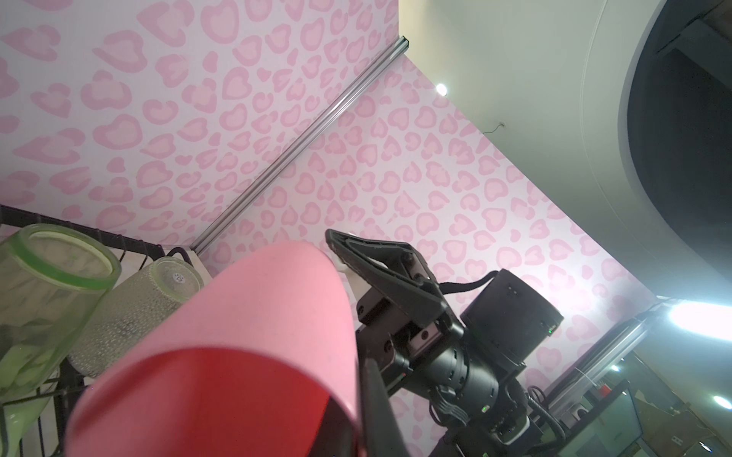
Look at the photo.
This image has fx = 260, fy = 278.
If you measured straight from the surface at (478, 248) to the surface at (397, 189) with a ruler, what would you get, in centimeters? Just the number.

30

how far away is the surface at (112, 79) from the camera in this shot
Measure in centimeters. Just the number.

40

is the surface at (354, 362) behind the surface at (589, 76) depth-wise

No.

